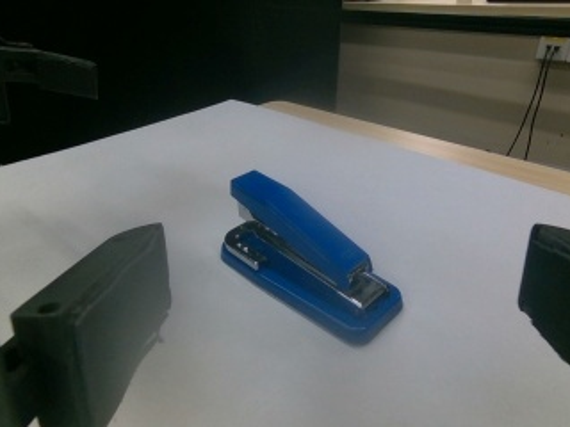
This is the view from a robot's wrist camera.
[INFO] grip width for the blue stapler (centimeters): 5.8
[INFO] the blue stapler depth value (centimeters): 25.8
